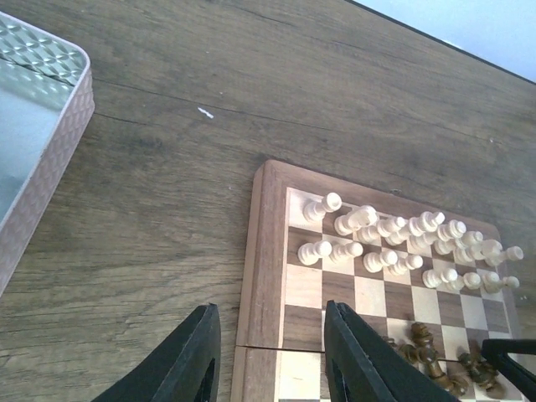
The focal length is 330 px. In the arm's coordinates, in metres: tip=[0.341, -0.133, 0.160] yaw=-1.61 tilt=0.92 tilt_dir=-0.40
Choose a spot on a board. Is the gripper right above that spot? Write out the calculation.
Board: pixel (286, 293)
Where the gripper would land: (180, 336)
Offset right in the image ≈ 0.067 m
Offset up in the image ≈ 0.029 m
Image right, in the arm's axes = (cos(yaw), sin(yaw)) = (cos(-1.61), sin(-1.61)) = (-0.039, -0.999)
Image up, in the arm's axes = (-sin(yaw), cos(yaw)) = (0.999, -0.039)
Move = offset right * image right + offset up * image up = 0.067 * (-0.039, -0.999) + 0.029 * (0.999, -0.039) = (0.026, -0.068) m
Goal = tip + move = (0.341, -0.133) + (0.026, -0.068) = (0.367, -0.201) m
Length of the move = sqrt(0.026^2 + (-0.068)^2) = 0.073 m
Lined up (within 0.02 m)? 0.073 >= 0.02, so no
